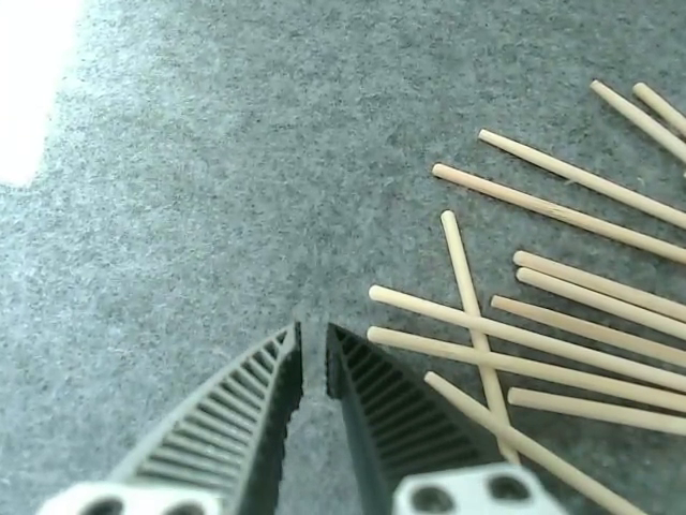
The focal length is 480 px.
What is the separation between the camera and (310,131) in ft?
0.743

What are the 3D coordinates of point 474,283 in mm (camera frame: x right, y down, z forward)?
(53, 10, 193)

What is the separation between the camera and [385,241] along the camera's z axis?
202mm

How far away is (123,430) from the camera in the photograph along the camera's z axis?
0.172 metres

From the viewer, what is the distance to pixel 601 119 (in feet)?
0.747

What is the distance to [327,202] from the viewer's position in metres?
0.210

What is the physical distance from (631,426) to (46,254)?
234 millimetres

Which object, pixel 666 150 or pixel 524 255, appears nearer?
pixel 524 255

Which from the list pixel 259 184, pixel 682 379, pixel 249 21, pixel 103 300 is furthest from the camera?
pixel 249 21

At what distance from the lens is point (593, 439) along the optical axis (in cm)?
16.9

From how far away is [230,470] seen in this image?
0.082m

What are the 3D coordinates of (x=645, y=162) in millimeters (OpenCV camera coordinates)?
(136, -43, 217)

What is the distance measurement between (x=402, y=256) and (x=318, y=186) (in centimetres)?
4.9

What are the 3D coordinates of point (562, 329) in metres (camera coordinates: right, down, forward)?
(0.083, 0.027, 0.183)

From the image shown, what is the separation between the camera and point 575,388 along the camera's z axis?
176mm

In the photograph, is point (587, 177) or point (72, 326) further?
point (587, 177)

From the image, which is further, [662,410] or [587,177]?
[587,177]

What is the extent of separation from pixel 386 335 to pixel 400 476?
100 mm

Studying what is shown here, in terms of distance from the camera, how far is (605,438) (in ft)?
0.553

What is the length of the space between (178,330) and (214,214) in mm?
52

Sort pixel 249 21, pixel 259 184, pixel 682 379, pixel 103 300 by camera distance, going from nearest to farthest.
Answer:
pixel 682 379
pixel 103 300
pixel 259 184
pixel 249 21

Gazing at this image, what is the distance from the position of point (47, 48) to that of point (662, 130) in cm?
29.9

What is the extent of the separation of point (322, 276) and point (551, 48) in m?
0.170
